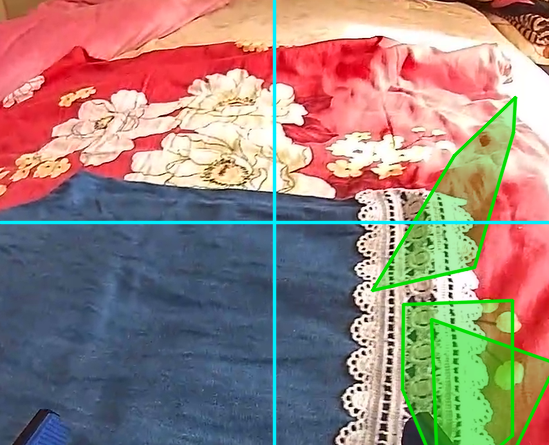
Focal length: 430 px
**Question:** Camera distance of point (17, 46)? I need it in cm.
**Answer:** About 64.8 cm

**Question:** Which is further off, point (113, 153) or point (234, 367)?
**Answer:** Point (113, 153)

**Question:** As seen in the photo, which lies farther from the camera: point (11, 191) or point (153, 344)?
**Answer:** Point (11, 191)

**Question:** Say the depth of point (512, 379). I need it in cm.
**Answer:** About 17.6 cm

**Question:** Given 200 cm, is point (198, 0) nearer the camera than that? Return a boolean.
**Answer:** True

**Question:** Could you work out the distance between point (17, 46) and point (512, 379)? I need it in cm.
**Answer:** About 86.5 cm

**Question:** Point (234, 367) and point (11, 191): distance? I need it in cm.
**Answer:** About 31.1 cm

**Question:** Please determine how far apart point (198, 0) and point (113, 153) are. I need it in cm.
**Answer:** About 101.5 cm

